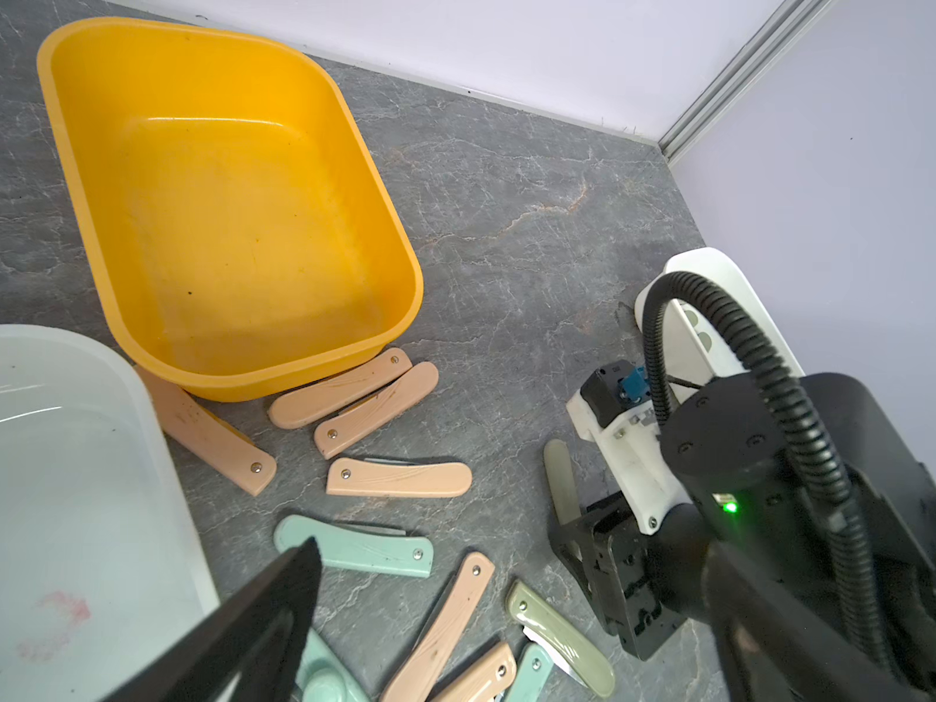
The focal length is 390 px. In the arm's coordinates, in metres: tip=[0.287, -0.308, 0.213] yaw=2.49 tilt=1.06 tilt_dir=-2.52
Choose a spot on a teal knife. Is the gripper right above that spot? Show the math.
Teal knife: pixel (371, 549)
Spot straight below the gripper: (354, 578)
Error right in the picture ≈ 0.006 m
Error up in the picture ≈ 0.015 m
Picture right, in the arm's axes = (cos(yaw), sin(yaw)) = (cos(2.49), sin(2.49)) = (-0.795, 0.606)
Picture up, in the arm's axes = (-sin(yaw), cos(yaw)) = (-0.606, -0.795)
Move = error right * picture right + error up * picture up = 0.006 * (-0.795, 0.606) + 0.015 * (-0.606, -0.795) = (-0.014, -0.008) m
Target = tip + move = (0.287, -0.308) + (-0.014, -0.008) = (0.273, -0.316) m
Length of the move = sqrt((-0.014)^2 + (-0.008)^2) = 0.016 m
Lined up (within 0.02 m)? 0.016 < 0.02, so yes
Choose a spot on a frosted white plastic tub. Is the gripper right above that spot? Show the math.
Frosted white plastic tub: pixel (71, 583)
Spot straight below the gripper: (354, 578)
Error right in the picture ≈ -0.134 m
Error up in the picture ≈ -0.003 m
Picture right, in the arm's axes = (cos(yaw), sin(yaw)) = (cos(2.49), sin(2.49)) = (-0.795, 0.606)
Picture up, in the arm's axes = (-sin(yaw), cos(yaw)) = (-0.606, -0.795)
Move = error right * picture right + error up * picture up = -0.134 * (-0.795, 0.606) + (-0.003) * (-0.606, -0.795) = (0.108, -0.079) m
Target = tip + move = (0.287, -0.308) + (0.108, -0.079) = (0.395, -0.387) m
Length of the move = sqrt(0.108^2 + (-0.079)^2) = 0.134 m
Lined up (within 0.02 m)? 0.134 >= 0.02, so no
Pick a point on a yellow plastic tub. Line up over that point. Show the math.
Yellow plastic tub: pixel (254, 264)
Spot straight below the gripper: (354, 578)
Error right in the picture ≈ -0.106 m
Error up in the picture ≈ 0.190 m
Picture right, in the arm's axes = (cos(yaw), sin(yaw)) = (cos(2.49), sin(2.49)) = (-0.795, 0.606)
Picture up, in the arm's axes = (-sin(yaw), cos(yaw)) = (-0.606, -0.795)
Move = error right * picture right + error up * picture up = -0.106 * (-0.795, 0.606) + 0.190 * (-0.606, -0.795) = (-0.031, -0.215) m
Target = tip + move = (0.287, -0.308) + (-0.031, -0.215) = (0.256, -0.523) m
Length of the move = sqrt((-0.031)^2 + (-0.215)^2) = 0.217 m
Lined up already (within 0.02 m)? 0.217 >= 0.02, so no
